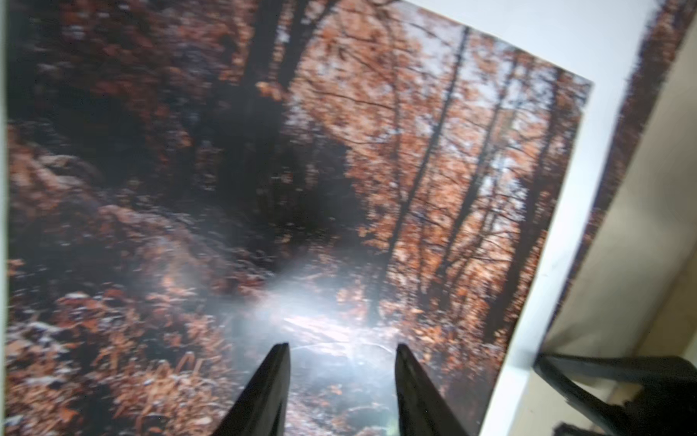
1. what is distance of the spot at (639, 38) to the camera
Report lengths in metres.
about 0.144 metres
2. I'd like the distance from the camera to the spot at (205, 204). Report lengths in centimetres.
about 11.0 centimetres
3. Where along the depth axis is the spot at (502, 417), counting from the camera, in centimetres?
about 18.5 centimetres
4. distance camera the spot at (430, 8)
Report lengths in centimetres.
about 11.4 centimetres
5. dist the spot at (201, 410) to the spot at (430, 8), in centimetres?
about 20.9 centimetres
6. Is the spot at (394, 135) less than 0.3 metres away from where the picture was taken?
yep
